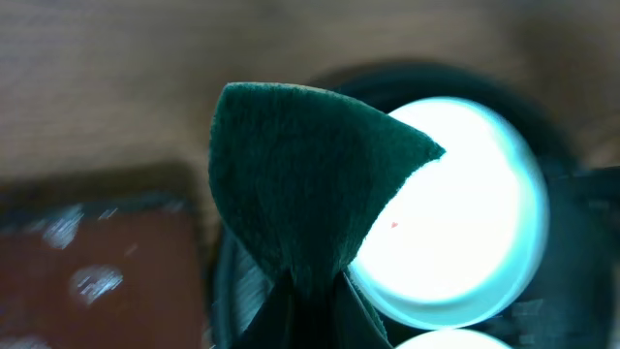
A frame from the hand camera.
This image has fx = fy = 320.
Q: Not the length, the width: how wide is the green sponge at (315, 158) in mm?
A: 58
